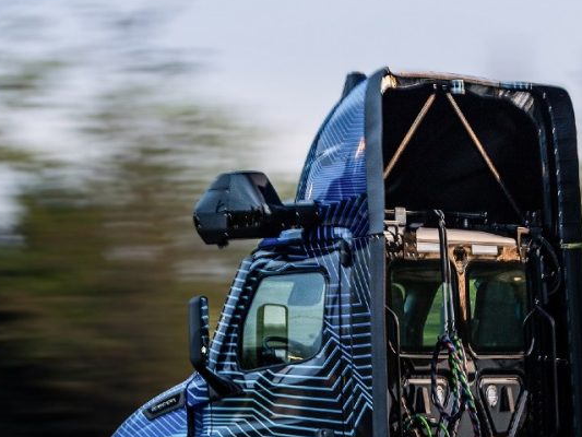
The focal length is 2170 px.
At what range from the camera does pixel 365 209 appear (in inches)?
527

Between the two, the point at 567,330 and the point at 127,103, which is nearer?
the point at 567,330

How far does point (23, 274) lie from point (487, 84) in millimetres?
21493

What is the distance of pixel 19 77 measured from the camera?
23774 mm

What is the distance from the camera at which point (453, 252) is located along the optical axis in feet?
46.1

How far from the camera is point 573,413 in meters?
14.5

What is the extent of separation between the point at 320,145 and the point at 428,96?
81cm

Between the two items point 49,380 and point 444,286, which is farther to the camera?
point 49,380

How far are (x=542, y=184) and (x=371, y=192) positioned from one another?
1.82 meters

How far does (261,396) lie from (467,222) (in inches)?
70.1

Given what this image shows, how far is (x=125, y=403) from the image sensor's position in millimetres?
35650

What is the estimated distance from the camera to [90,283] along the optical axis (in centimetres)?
3488

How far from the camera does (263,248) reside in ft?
46.6

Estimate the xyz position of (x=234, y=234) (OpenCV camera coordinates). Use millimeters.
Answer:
(-364, 102, 13910)

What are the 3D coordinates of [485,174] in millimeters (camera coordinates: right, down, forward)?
(1304, -297, 14505)

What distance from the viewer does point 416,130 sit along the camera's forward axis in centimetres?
1414

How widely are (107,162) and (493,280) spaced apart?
823 inches

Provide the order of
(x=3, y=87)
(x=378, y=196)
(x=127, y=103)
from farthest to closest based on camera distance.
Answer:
(x=127, y=103) > (x=3, y=87) > (x=378, y=196)

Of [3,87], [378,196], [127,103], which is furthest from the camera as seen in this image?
[127,103]

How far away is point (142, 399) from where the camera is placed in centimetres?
3555

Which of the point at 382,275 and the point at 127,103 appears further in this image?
the point at 127,103

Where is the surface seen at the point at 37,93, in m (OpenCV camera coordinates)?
(-2.88, -1.42, 24.77)

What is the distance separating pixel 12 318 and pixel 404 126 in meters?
22.8
